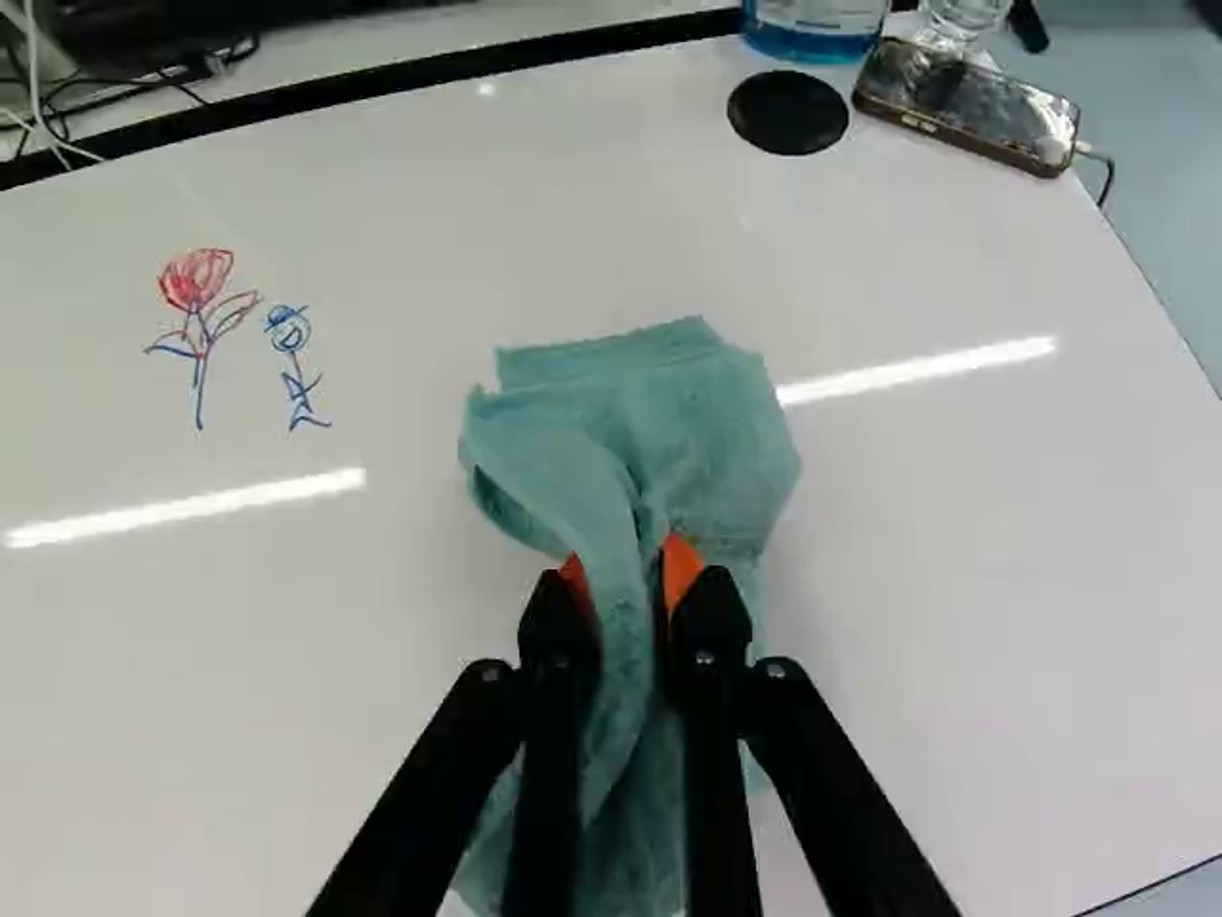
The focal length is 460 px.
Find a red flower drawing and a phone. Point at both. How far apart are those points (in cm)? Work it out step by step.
Red flower drawing: pixel (197, 281), depth ≈ 30.3 cm
Phone: pixel (969, 104), depth ≈ 32.8 cm
Offset across the image ≈ 56.3 cm
Depth offset = 32.8 − 30.3 = 2.5 cm
Distance = √(offset across the image² + depth offset²) = √(56.3² + 2.5²) = 56.4 cm
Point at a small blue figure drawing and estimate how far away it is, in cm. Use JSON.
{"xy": [291, 342], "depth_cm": 28.9}
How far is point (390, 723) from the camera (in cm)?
22.3
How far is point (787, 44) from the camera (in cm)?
34.5
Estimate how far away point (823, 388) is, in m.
0.275
